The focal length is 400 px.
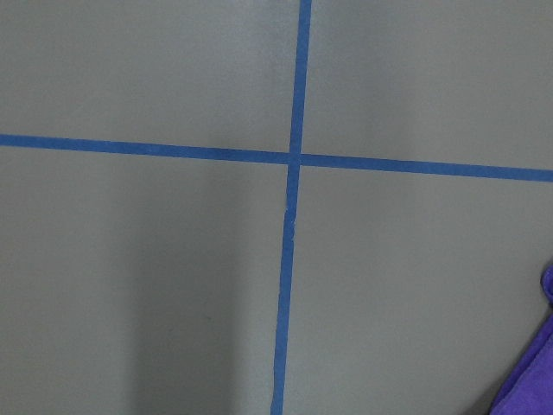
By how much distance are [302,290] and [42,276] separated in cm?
21.9

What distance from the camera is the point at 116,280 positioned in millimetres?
336

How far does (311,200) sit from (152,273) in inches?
5.78

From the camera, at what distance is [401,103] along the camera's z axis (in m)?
0.336

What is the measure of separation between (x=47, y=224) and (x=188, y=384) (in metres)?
0.179

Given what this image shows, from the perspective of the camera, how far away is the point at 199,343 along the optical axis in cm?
33.3

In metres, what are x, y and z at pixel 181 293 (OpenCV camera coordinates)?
(-0.080, 0.073, 0.334)

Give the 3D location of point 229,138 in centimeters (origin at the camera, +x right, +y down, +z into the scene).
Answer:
(-4.1, -5.7, 33.8)

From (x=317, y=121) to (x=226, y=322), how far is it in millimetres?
184

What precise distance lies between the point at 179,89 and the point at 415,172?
0.211 metres

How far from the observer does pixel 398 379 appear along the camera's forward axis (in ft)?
1.081

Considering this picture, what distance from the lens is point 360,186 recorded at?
13.18 inches

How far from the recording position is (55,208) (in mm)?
338

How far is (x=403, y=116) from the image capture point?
0.336 meters

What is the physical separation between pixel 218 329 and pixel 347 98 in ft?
0.730

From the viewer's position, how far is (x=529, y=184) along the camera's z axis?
0.333 m

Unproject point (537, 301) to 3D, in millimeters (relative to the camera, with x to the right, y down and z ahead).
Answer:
(215, 79, 330)

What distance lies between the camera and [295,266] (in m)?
0.334
